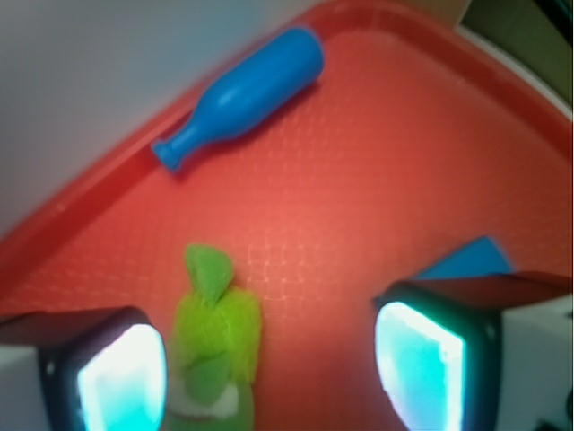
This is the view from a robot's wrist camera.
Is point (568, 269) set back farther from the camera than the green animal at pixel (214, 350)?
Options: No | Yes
Yes
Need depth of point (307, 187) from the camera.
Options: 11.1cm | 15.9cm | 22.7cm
15.9cm
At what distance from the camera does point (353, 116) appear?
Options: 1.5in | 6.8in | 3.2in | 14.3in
6.8in
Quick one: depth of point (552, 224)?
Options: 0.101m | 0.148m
0.148m
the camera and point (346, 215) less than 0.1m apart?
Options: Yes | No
No
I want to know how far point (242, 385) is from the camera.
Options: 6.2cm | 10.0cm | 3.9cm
10.0cm
